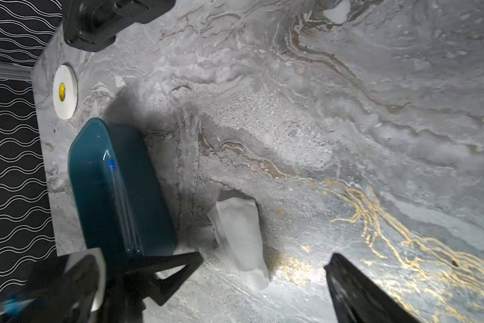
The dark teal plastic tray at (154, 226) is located 9.9 inches from the end effector's fingertips.
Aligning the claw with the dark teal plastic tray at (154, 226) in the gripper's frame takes 3.4 inches to the left and 6.3 inches down.
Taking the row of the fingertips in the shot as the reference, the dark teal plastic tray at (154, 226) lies above it.
